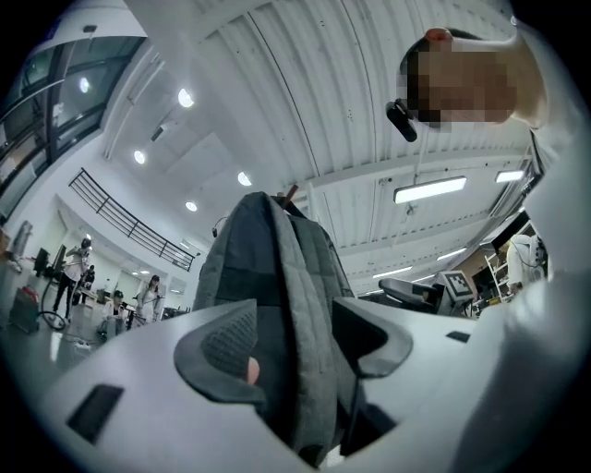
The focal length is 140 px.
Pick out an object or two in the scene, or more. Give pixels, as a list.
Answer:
- wooden peg (292, 191)

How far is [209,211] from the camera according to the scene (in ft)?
8.75

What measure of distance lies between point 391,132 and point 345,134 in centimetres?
52.8

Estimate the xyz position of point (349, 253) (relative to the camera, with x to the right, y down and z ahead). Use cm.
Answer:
(119.3, 39.4, 299.6)

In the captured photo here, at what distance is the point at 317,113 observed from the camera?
104.7 centimetres

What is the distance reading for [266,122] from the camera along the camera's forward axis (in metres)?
1.10

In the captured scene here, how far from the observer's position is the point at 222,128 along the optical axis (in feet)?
2.98

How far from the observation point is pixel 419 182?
138.5 centimetres

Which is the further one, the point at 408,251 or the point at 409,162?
the point at 408,251

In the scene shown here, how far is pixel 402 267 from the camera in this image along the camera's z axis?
3.77 meters

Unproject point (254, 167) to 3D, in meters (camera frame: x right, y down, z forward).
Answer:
(-0.480, -0.787, 1.472)

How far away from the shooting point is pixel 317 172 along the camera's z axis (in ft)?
5.19

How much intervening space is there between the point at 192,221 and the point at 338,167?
11.170ft

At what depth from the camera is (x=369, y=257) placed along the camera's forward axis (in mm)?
3260

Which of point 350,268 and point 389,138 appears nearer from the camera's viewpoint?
point 389,138

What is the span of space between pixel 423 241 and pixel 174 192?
5701 millimetres

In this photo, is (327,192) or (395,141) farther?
(327,192)

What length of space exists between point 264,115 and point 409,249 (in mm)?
4064
